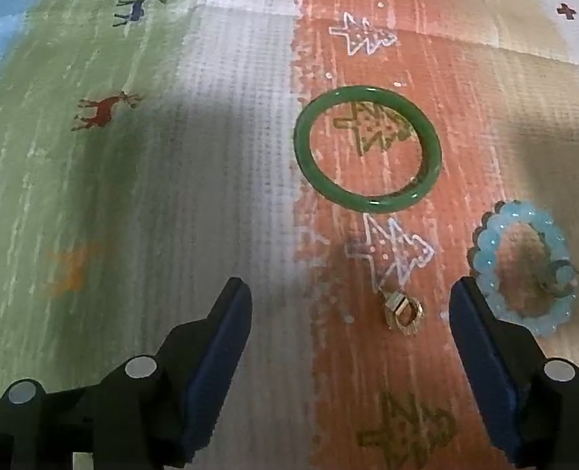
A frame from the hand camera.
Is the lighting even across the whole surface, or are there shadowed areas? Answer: The lighting is uneven, with darker shadowed areas on parts of the surface.
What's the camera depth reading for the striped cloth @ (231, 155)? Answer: 199mm.
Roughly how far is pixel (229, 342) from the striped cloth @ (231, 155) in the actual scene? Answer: 115mm.
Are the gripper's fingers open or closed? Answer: The gripper's fingers are open.
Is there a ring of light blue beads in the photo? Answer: Yes, there is a ring of light blue beads on the right side.
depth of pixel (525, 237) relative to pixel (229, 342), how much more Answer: 91mm.
